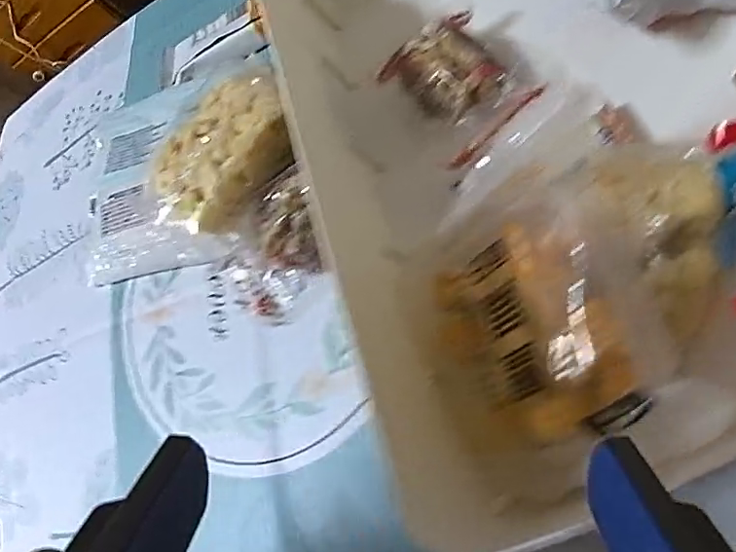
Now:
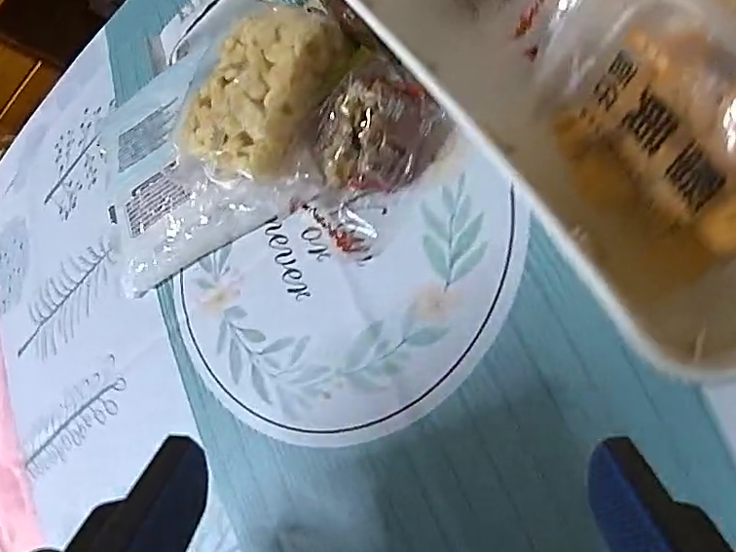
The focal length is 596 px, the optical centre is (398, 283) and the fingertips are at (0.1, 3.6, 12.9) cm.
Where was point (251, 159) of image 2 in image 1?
[199, 214]
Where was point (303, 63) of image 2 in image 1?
[264, 139]
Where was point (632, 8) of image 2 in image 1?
[520, 201]
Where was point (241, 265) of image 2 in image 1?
[182, 291]
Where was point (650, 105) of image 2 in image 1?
[507, 296]
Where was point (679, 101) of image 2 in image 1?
[530, 303]
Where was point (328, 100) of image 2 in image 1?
[279, 178]
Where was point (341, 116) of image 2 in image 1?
[281, 200]
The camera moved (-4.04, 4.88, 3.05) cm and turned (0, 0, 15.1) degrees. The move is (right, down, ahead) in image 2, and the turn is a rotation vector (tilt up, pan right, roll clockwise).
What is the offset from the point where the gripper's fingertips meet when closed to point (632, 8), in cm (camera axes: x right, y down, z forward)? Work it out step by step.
In image 1: (520, 201)
Lens distortion: too large to triangulate
Estimated depth ≈ 15.5 cm
Right of the camera ≈ 7.0 cm
Down from the camera ≈ -8.3 cm
From the fingertips = (right, down, depth) − fingertips = (7.0, -8.3, 15.5) − (0.1, 3.6, 12.9) = (6.9, -11.9, 2.6) cm
Would closing now pinch that exact spot? no
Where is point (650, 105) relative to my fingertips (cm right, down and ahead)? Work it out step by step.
In image 1: (507, 296)
Lens distortion: too large to triangulate
Estimated depth ≈ 16.2 cm
Right of the camera ≈ 7.6 cm
Down from the camera ≈ -5.4 cm
From the fingertips = (right, down, depth) − fingertips = (7.6, -5.4, 16.2) − (0.1, 3.6, 12.9) = (7.5, -9.0, 3.3) cm
Would closing now pinch that exact spot? no
